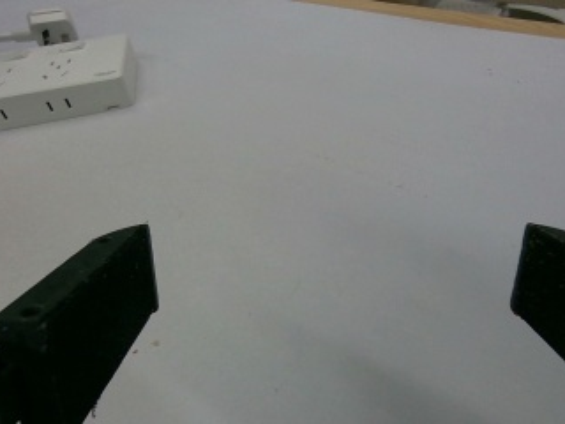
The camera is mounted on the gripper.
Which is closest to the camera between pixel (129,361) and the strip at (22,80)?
pixel (129,361)
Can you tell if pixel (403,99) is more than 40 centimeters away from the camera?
no
